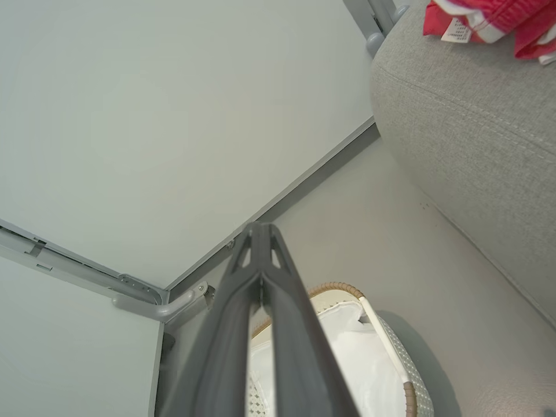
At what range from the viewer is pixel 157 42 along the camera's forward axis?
1.882 feet

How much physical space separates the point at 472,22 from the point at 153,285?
1055mm

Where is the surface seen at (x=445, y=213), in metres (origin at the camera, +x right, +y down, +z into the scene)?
(0.235, 0.007, 0.414)

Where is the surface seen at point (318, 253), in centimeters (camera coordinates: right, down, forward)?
(10.4, 11.6, 73.2)

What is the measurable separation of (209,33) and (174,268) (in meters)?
0.709

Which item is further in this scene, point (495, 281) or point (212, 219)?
point (212, 219)

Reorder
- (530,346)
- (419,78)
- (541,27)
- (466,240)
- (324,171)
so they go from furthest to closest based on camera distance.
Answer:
(324,171) → (466,240) → (530,346) → (419,78) → (541,27)

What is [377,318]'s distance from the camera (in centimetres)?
37.3

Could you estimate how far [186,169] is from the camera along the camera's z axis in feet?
2.450

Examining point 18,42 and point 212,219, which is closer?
point 18,42

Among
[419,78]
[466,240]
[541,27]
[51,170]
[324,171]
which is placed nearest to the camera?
[541,27]

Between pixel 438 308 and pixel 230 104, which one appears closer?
pixel 438 308

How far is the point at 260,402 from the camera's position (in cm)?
51.2

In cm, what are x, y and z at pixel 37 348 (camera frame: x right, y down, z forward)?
(-56.1, 32.7, 57.1)

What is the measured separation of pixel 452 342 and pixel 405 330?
73mm

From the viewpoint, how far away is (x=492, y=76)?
0.237 meters

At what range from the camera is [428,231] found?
57.3 centimetres

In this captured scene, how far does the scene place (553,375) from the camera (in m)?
0.350

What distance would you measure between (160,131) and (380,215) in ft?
1.838

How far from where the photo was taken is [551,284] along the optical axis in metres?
0.222

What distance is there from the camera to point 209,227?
0.870 m

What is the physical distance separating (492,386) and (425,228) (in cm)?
28.6

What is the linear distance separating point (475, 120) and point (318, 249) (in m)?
0.527
